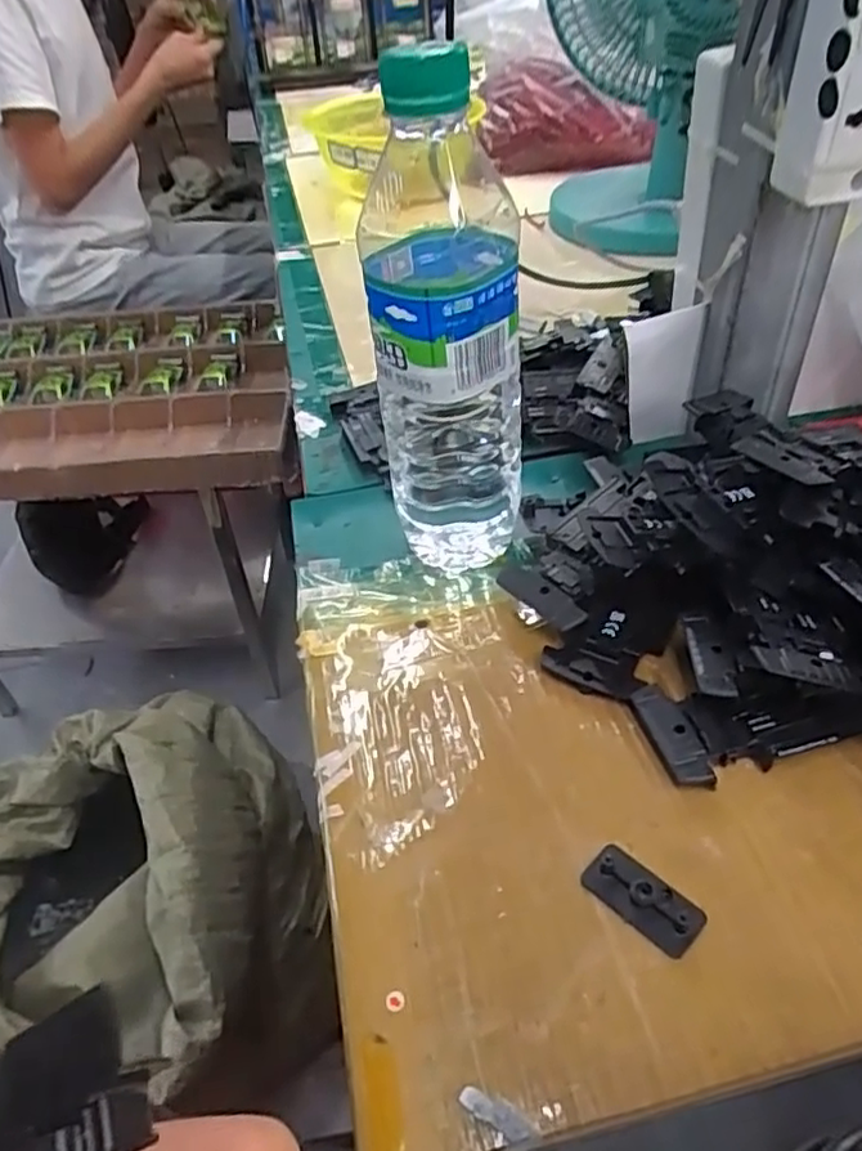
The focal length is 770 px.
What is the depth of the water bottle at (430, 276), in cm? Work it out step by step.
Endpoints: (440, 43), (440, 571)
Physical span ≈ 23.8 cm
Apparent span = 571 - 43 = 528 px
Distance from the camera = focal length * physical span / apparent span = 770 * 23.8 / 528 = 34.7 cm
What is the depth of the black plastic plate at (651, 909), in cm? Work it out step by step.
Endpoints: (591, 861), (694, 942)
Physical span ≈ 4.6 cm
Apparent span = sqrt((694 - 591)^2 + (942 - 861)^2) = 131 px
Distance from the camera = focal length * physical span / apparent span = 770 * 4.6 / 131 = 27.0 cm
